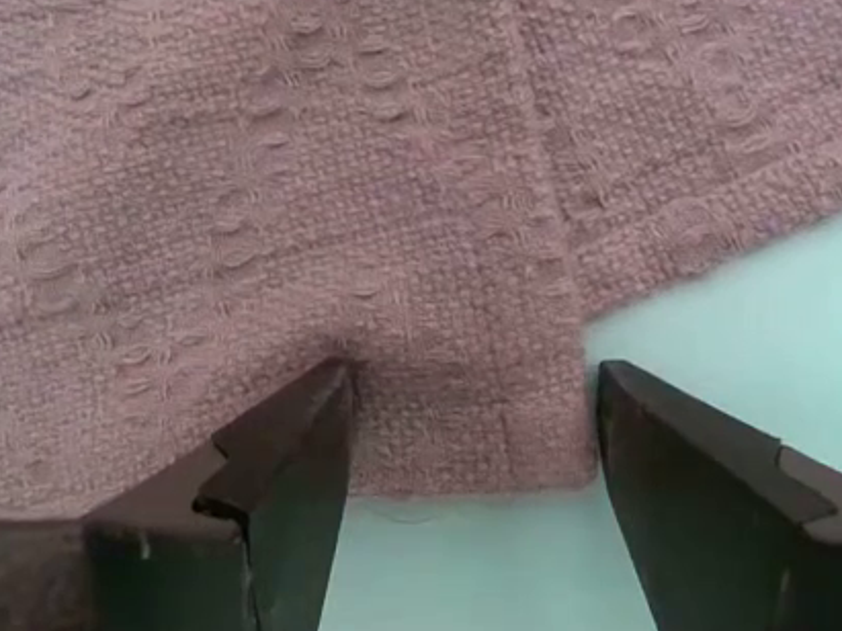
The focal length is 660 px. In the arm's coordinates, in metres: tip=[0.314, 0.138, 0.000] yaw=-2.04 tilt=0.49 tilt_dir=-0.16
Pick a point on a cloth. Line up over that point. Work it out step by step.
Cloth: pixel (179, 148)
Going straight down, the gripper lands at: (470, 388)
Error right in the image ~ -0.050 m
Error up in the image ~ 0.042 m
Image right, in the arm's axes = (cos(yaw), sin(yaw)) = (cos(-2.04), sin(-2.04)) = (-0.452, -0.892)
Image up, in the arm's axes = (-sin(yaw), cos(yaw)) = (0.892, -0.452)
Move = error right * image right + error up * image up = -0.050 * (-0.452, -0.892) + 0.042 * (0.892, -0.452) = (0.060, 0.026) m
New position = tip + move = (0.314, 0.138) + (0.060, 0.026) = (0.374, 0.164) m
Length of the move = sqrt(0.060**2 + 0.026**2) = 0.065 m
Lined up to begin with (within 0.02 m)? 0.065 >= 0.02, so no
